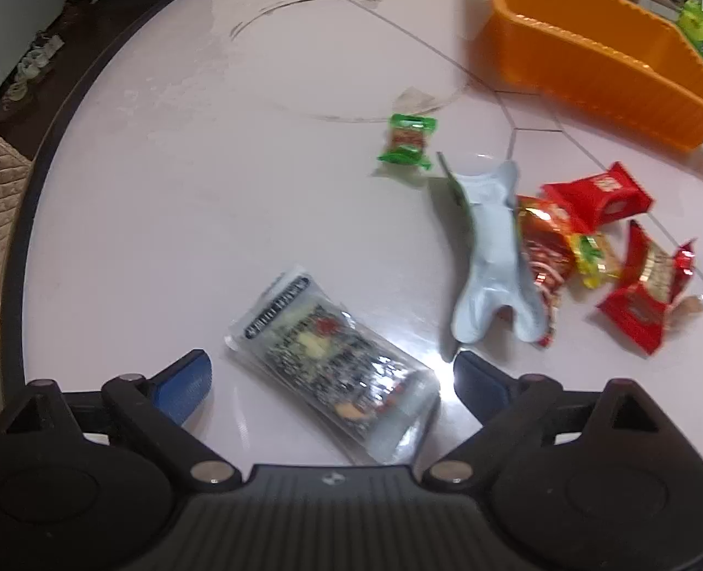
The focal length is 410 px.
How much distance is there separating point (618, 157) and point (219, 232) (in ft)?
0.988

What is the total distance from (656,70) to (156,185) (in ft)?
1.796

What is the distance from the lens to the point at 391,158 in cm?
22.9

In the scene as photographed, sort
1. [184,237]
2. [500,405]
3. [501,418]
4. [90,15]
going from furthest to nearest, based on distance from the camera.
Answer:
[90,15] > [184,237] > [500,405] > [501,418]

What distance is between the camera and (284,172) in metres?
0.235

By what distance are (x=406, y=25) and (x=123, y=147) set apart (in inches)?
10.87

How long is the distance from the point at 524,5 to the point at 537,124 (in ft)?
0.707

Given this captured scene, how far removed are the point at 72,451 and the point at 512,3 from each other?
51.4 centimetres

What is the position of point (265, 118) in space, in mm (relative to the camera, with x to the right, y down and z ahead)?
(-58, -113, 256)

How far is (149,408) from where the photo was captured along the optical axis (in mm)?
79

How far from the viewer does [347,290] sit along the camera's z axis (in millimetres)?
202

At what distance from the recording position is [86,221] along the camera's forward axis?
8.37 inches

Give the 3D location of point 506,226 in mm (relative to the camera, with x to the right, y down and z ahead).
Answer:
(78, -29, 194)

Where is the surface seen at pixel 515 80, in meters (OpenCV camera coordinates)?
(0.142, -0.171, 0.295)

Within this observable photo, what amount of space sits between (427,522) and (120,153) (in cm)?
28.2

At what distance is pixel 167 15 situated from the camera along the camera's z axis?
1.099ft

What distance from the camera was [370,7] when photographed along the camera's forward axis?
0.342m

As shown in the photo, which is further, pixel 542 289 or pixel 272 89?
pixel 272 89

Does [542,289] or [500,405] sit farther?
[542,289]

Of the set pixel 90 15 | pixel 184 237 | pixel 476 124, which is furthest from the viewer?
pixel 90 15

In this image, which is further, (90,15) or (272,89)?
(90,15)

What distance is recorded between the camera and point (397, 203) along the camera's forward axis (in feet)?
0.750

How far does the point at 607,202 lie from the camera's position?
0.671 ft
